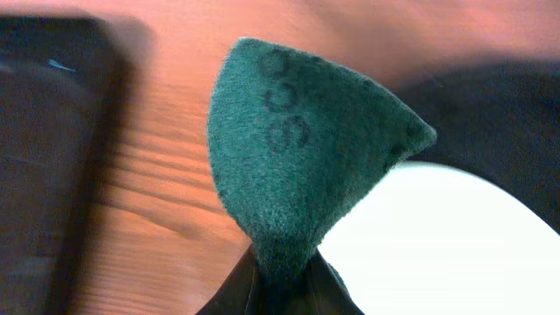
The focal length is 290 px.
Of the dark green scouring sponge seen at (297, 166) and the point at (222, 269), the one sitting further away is the point at (222, 269).
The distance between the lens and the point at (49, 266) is 20.1 cm.
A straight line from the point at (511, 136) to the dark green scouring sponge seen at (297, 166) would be 19.3 cm long.
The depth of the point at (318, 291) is 6.3 cm.
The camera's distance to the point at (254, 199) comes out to 7.4 cm.
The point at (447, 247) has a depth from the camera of 17.8 cm.
